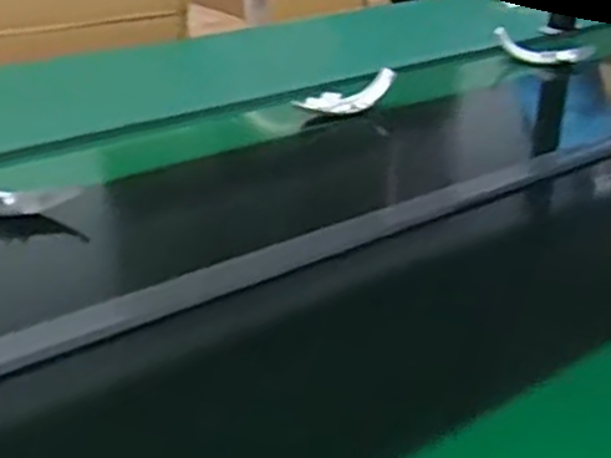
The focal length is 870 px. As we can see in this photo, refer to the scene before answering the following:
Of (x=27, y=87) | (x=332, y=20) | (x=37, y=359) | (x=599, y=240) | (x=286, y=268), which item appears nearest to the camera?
(x=37, y=359)

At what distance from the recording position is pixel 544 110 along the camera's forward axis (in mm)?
1713

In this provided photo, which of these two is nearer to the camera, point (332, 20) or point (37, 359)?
point (37, 359)

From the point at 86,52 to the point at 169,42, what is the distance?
0.159 metres

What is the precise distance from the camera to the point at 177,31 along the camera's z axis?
67.79 inches

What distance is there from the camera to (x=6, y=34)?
162.5 centimetres

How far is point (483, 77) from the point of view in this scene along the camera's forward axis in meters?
1.615

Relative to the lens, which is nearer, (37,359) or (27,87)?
(37,359)

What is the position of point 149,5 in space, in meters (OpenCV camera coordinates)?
(-0.300, -0.432, 1.703)

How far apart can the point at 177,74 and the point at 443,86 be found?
0.505 meters

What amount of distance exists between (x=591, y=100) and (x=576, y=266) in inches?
18.24

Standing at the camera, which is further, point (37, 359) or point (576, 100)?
point (576, 100)

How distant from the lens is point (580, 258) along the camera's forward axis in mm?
2163

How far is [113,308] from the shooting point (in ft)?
2.615

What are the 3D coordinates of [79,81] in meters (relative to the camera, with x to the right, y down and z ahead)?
(-0.412, -0.269, 1.610)

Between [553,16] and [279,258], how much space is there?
104.1cm

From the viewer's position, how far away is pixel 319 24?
5.972 feet

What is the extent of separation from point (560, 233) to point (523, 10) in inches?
27.01

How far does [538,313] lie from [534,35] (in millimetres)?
864

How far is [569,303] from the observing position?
2189 millimetres

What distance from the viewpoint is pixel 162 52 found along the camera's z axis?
1682 mm

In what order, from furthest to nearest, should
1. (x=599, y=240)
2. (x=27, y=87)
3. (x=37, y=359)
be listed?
(x=599, y=240) > (x=27, y=87) > (x=37, y=359)

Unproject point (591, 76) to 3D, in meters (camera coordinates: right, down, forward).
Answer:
(0.763, -0.407, 2.295)
